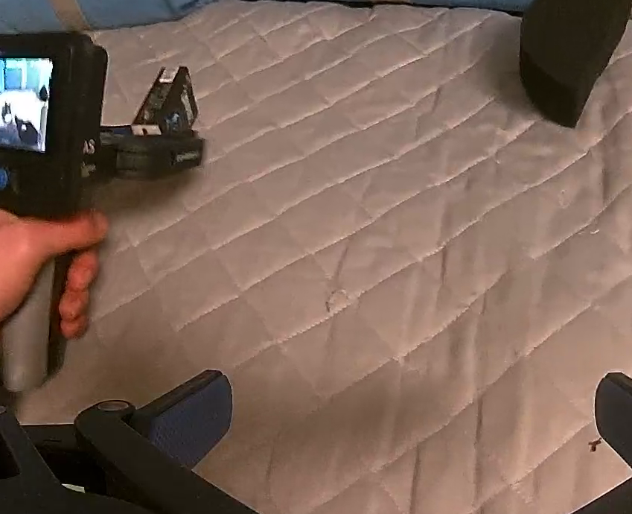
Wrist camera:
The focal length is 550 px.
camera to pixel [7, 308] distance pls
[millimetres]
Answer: 276
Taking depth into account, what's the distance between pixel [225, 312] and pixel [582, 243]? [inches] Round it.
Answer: 8
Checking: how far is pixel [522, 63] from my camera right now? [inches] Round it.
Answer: 14
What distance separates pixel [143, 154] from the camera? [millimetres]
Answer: 304
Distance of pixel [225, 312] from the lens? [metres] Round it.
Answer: 0.32
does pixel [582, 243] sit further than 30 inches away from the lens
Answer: No.
